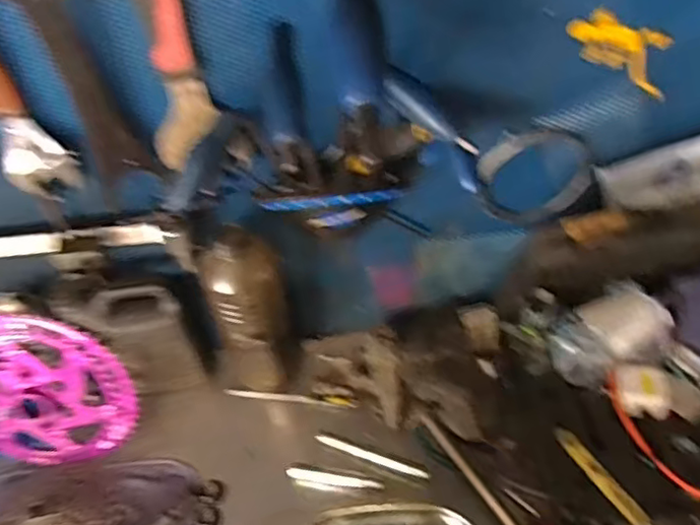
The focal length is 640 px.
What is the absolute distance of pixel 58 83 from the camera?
508mm

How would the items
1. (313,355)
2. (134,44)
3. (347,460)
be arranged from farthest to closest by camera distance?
(313,355) → (347,460) → (134,44)

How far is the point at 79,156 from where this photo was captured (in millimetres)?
568

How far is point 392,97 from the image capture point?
1.471 ft

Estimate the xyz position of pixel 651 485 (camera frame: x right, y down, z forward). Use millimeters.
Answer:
(324, 241, 674)

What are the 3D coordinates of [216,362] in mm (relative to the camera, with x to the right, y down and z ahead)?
(-168, 127, 807)

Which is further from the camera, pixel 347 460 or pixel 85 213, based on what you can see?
pixel 347 460

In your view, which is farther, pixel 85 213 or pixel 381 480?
pixel 381 480

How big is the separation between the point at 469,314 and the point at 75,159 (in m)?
0.475

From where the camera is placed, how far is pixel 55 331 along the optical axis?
0.669 m

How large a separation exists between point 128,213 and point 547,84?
15.85 inches

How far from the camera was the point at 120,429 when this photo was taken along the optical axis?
28.71 inches

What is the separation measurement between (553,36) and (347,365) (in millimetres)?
436

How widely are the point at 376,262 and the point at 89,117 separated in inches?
13.35

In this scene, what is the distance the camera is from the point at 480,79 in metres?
0.577

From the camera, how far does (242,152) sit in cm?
58.3

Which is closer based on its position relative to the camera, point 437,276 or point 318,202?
point 318,202

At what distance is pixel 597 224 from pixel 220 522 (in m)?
0.504

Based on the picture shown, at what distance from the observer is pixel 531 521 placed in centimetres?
65.4

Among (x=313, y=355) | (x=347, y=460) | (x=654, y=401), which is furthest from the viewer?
(x=313, y=355)

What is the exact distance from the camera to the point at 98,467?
74.8cm

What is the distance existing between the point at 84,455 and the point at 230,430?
170 mm

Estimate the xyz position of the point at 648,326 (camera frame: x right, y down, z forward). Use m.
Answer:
(0.319, 0.069, 0.682)
